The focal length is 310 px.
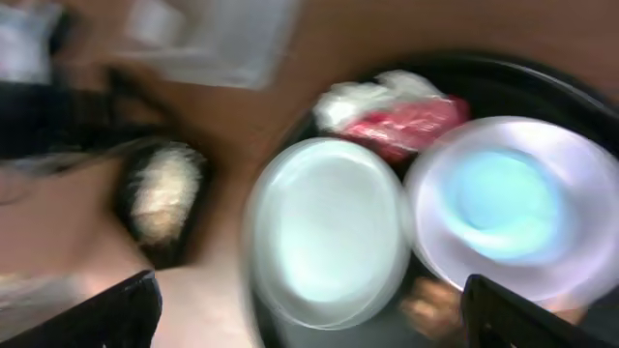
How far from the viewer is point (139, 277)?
85 mm

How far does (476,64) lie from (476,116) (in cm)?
4.4

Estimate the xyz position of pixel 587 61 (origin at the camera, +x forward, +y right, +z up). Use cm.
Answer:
(23.3, 21.0, 8.3)

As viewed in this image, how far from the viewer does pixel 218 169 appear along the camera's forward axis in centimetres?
45.8

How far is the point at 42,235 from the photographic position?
0.750 metres

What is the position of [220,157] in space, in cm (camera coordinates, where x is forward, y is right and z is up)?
(46.3, -12.8, 2.3)

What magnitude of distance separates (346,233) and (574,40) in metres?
0.244

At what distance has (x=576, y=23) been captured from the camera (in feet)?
0.794

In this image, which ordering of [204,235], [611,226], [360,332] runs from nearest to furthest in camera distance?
[611,226]
[360,332]
[204,235]

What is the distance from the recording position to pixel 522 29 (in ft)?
0.864

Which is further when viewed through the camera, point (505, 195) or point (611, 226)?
point (505, 195)

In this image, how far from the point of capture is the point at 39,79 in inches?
8.69

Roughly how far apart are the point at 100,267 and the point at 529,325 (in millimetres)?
723

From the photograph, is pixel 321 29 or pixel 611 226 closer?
pixel 611 226

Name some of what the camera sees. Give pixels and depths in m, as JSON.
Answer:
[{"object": "light-blue cup", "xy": [498, 194], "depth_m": 0.236}]

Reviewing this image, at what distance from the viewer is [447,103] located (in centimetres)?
26.2

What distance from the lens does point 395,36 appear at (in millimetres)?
335

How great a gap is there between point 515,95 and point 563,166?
0.079 meters
